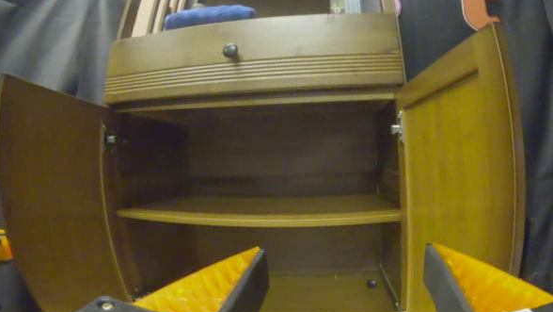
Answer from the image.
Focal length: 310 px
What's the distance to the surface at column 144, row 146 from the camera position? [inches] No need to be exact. 27 in
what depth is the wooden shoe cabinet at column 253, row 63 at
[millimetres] 496 mm
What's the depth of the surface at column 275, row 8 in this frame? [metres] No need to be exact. 0.92 m
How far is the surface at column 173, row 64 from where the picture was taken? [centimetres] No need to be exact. 52 cm
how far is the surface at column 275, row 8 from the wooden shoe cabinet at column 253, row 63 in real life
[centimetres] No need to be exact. 57 cm
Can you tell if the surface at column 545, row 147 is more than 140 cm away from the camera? nope
